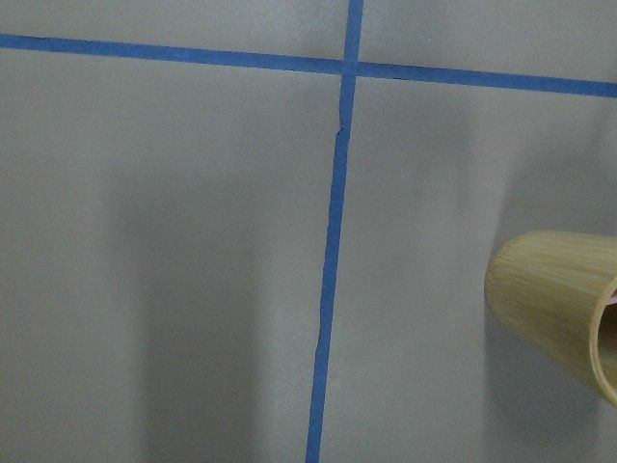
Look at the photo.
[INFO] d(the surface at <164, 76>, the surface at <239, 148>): 2.9 inches.
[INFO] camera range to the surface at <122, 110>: 12.7 inches.
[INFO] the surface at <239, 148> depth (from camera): 12.7 inches.
